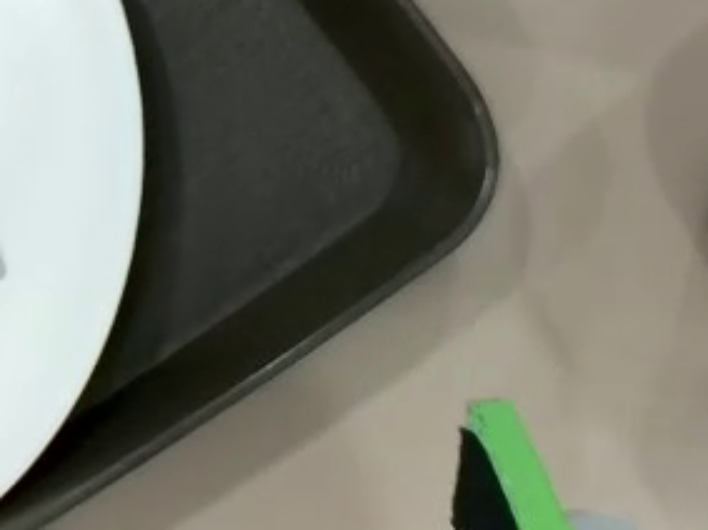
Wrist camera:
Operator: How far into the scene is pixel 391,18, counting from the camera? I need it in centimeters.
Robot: 23.2
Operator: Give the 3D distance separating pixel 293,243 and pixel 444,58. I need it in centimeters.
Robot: 6.5
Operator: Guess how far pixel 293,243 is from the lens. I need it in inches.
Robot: 9.9
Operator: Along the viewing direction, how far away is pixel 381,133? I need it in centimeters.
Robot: 25.1
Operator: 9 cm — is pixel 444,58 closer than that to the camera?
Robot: nope
